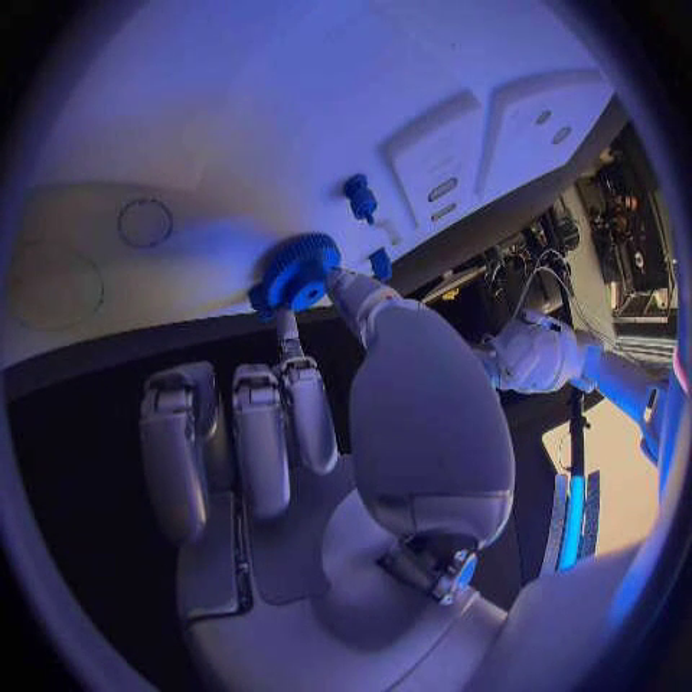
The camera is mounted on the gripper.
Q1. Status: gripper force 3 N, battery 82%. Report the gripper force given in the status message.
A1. The gripper force is 3 N.

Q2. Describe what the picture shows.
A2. A robotic hand grips a blue gear at the edge of a pale table with other small blue parts on it, while equipment and cables are visible off to the right.

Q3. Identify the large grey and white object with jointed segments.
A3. It is a robotic hand.

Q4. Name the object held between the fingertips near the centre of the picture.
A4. It is a blue toothed gear.

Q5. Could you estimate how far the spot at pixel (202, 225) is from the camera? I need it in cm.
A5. 7.0 cm.

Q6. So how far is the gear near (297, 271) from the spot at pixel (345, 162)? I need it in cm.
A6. 6.6 cm.

